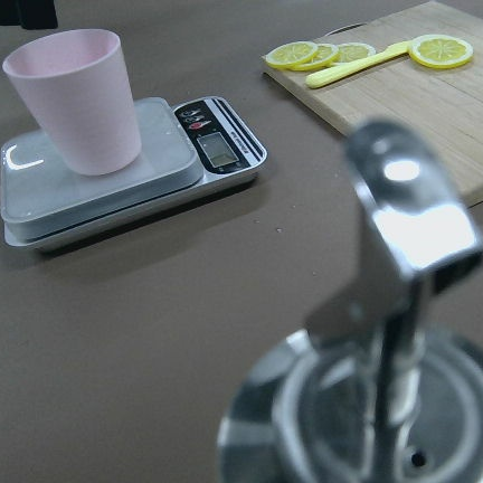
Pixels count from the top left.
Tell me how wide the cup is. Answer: 0.064 m
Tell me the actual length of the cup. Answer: 0.102 m
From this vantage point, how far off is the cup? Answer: 0.320 m
